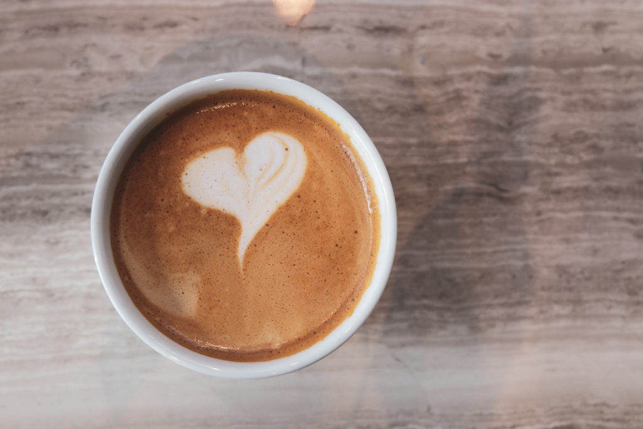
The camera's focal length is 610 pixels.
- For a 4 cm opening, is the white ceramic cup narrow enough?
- No.
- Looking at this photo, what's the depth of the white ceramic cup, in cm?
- Around 18.8 cm.
